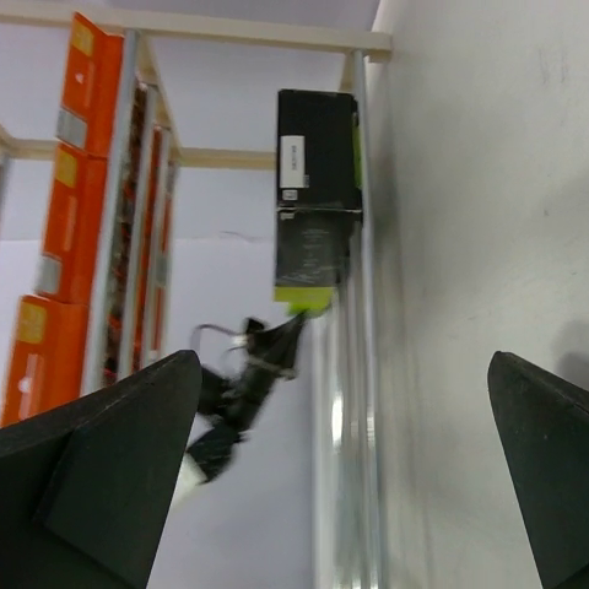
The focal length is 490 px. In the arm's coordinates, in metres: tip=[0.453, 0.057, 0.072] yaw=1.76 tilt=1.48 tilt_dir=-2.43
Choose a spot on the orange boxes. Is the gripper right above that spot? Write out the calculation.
Orange boxes: pixel (71, 209)
Where the gripper would land: (531, 355)
Error right in the picture ≈ -0.160 m
Error up in the picture ≈ 0.095 m
Picture right, in the arm's axes = (cos(yaw), sin(yaw)) = (cos(1.76), sin(1.76)) = (-0.188, 0.982)
Picture up, in the arm's axes = (-sin(yaw), cos(yaw)) = (-0.982, -0.188)
Move = error right × picture right + error up × picture up = -0.160 × (-0.188, 0.982) + 0.095 × (-0.982, -0.188) = (-0.063, -0.175) m
Goal = tip + move = (0.453, 0.057) + (-0.063, -0.175) = (0.390, -0.118) m
Length of the move = √((-0.063)² + (-0.175)²) = 0.186 m
Lined up (within 0.02 m)? 0.186 ≥ 0.02, so no
